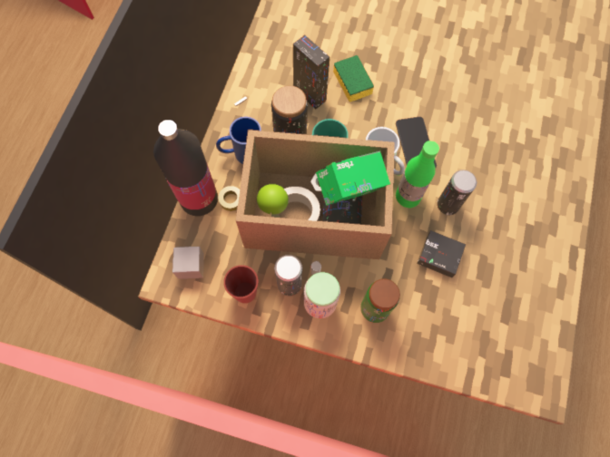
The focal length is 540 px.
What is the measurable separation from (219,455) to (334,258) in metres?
0.94

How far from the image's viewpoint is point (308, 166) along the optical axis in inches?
47.24

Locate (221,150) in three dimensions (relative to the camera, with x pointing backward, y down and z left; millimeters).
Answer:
(-1229, -177, 190)

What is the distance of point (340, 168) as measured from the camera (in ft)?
3.35

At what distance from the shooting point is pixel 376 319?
1097 millimetres

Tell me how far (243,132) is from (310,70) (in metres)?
0.21

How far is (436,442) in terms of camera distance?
1.77m

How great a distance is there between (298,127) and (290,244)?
26.6 centimetres

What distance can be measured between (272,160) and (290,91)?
15.4 centimetres

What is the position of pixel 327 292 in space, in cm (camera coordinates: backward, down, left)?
(-102.8, 12.3, -4.3)

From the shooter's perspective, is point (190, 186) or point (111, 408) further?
point (111, 408)

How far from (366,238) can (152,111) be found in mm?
763

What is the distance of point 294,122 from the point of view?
3.842 ft

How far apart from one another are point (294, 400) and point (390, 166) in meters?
1.04

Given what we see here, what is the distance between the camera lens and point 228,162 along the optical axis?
126.3 cm

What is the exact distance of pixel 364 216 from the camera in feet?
3.99

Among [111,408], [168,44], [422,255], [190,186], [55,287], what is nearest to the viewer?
[190,186]

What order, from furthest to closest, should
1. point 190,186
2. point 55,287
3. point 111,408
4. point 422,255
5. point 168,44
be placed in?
point 55,287
point 111,408
point 168,44
point 422,255
point 190,186

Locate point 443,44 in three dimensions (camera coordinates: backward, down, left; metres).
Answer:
(-1.386, -0.476, -0.359)

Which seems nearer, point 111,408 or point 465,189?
point 465,189

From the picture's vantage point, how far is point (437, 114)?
1.31 m

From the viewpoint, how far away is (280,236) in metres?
1.09
